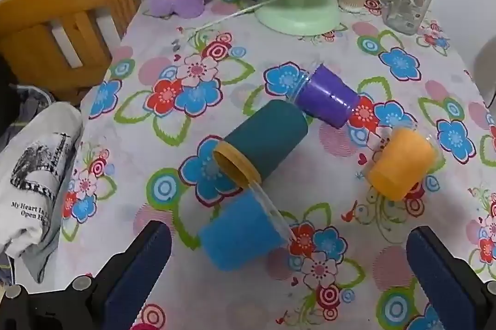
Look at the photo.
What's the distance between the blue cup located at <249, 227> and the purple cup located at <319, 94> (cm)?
approximately 19.1 centimetres
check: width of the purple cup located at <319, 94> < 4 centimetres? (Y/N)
N
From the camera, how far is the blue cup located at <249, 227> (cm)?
approximately 25.4 centimetres
